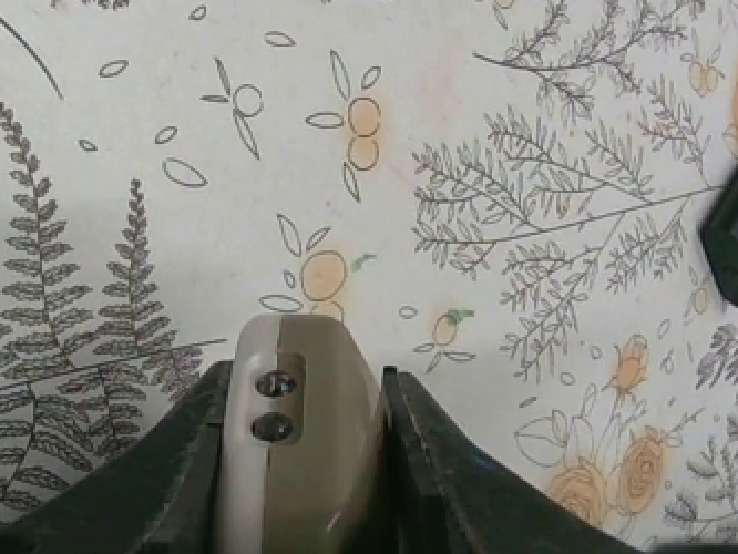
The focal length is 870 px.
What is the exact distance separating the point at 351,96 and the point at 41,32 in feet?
0.230

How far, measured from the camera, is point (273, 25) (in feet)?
0.576

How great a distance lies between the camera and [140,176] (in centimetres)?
15.9

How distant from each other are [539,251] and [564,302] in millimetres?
20

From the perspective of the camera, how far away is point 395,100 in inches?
7.90

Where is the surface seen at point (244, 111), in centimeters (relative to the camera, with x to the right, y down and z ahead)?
(-2.5, -3.3, 17.3)

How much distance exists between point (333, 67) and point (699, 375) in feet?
0.637

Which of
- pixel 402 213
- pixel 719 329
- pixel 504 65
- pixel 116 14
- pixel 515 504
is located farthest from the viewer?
pixel 719 329

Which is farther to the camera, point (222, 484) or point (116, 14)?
point (116, 14)

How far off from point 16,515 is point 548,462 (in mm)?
157

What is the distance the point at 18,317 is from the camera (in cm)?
14.5

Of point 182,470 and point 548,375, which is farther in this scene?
point 548,375

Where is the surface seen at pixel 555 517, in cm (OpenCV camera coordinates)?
(1.8, 2.3, 8.5)

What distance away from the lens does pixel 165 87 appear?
0.160 metres

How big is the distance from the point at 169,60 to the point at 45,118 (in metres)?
0.027

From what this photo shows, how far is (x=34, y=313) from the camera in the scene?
0.147 meters

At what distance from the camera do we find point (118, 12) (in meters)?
0.153

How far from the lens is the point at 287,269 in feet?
0.602

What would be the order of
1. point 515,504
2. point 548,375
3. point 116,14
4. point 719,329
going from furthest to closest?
point 719,329 → point 548,375 → point 116,14 → point 515,504

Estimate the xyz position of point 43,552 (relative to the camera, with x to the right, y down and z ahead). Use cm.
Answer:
(-2.7, 2.3, 7.2)

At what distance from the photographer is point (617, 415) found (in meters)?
0.278

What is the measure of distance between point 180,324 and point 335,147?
0.172 feet

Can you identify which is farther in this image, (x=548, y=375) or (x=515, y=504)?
(x=548, y=375)
